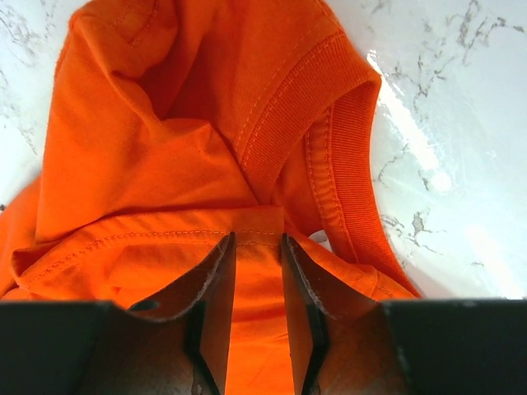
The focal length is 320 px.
> Are the gripper fingertips closer than 9 cm to the orange cloth near (209, 118)?
yes
